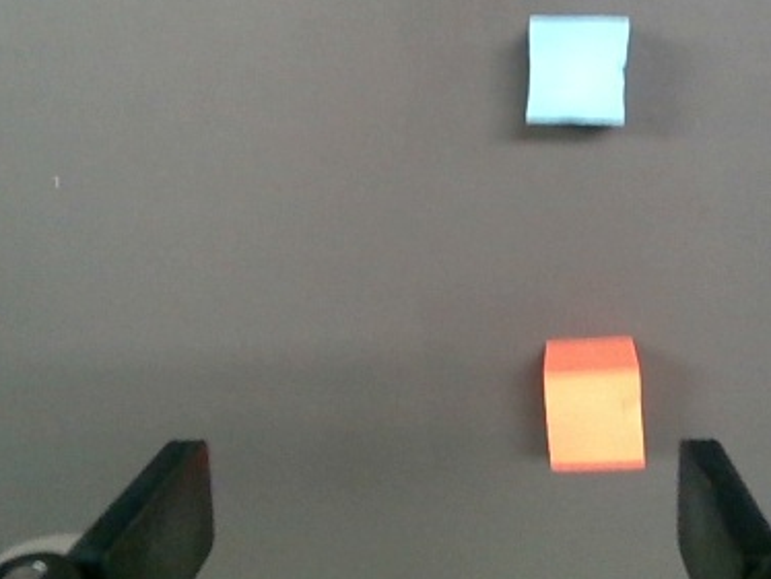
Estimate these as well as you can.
Find the true width of the orange block located at (592, 373). Use a full sentence. In reality, the orange block located at (592, 373) is 5.9 cm wide.
Before I do anything, I need to know how wide the blue block located at (580, 50) is. Use a full sentence. The blue block located at (580, 50) is approximately 5.6 cm in width.
What would a ruler say the orange block located at (592, 373) is, lengthwise? Use a full sentence. The span of the orange block located at (592, 373) along its longest direction is 8.7 cm.
